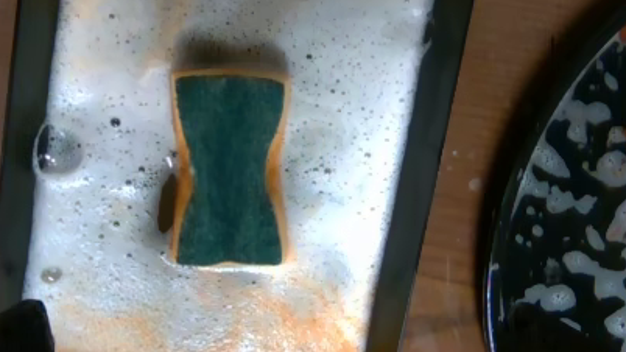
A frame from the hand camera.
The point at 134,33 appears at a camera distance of 23.0 centimeters.
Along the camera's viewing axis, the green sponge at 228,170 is 22.4 centimeters out.
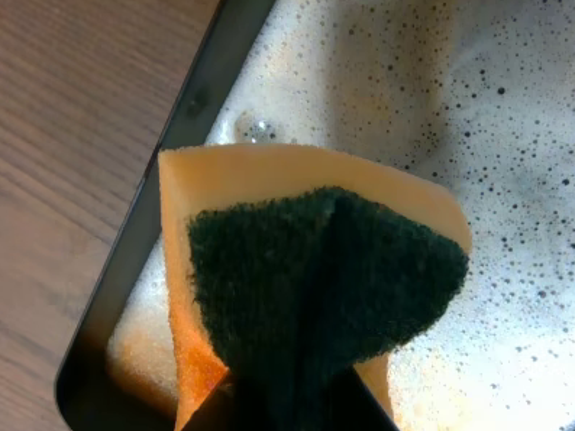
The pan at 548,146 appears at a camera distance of 15.4 centimeters.
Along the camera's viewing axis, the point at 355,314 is 7.9 centimeters out.
